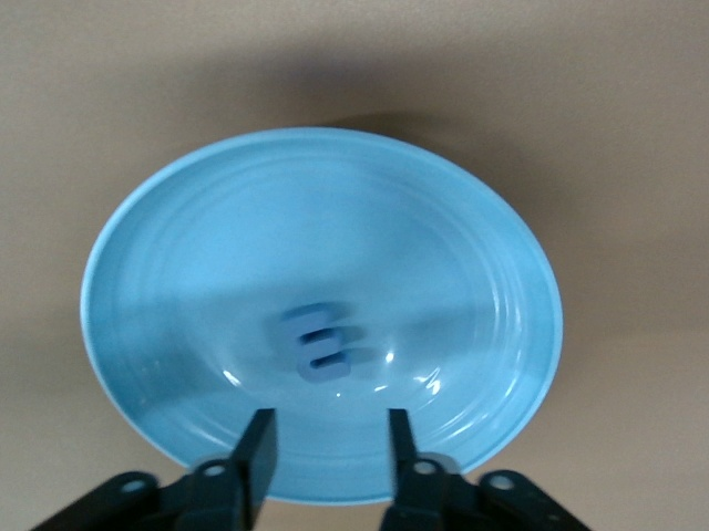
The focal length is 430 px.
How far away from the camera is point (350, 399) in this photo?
0.706 ft

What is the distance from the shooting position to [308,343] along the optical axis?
0.197 meters

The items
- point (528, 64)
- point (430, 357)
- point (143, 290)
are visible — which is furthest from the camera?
point (430, 357)

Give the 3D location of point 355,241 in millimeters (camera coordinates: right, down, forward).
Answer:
(-1, -12, 174)

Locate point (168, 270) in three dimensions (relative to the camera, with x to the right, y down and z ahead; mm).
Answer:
(-78, 0, 177)

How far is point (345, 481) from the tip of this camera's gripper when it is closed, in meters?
0.083

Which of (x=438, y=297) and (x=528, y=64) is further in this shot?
(x=438, y=297)

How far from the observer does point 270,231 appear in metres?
0.173

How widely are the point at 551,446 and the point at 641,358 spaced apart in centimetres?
7.2

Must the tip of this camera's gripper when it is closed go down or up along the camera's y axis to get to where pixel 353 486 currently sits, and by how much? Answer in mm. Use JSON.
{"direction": "down", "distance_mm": 54}

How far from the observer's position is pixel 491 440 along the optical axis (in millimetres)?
207

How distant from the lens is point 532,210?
17.5 cm

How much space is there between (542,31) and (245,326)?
0.164m

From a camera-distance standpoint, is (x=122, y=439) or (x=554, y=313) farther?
(x=122, y=439)

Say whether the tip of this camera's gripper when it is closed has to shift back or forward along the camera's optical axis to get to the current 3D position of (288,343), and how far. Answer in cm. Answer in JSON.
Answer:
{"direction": "forward", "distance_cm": 3.5}

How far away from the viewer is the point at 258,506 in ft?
0.434

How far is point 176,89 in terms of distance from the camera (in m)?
0.153

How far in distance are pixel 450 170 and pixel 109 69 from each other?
124mm

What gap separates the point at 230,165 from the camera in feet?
0.495

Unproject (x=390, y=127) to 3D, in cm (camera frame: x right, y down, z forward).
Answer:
(1.2, -5.3, 15.9)

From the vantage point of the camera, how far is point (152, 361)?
19.4 centimetres

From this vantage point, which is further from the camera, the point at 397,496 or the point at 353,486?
the point at 353,486

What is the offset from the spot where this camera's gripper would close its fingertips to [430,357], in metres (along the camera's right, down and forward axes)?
(0.044, -0.021, 0.038)

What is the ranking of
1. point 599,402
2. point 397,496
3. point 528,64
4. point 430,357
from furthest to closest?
point 599,402 > point 430,357 > point 528,64 > point 397,496

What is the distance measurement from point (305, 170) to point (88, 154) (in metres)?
0.086

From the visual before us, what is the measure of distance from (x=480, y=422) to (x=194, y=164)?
171 mm

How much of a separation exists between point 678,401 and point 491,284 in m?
0.142
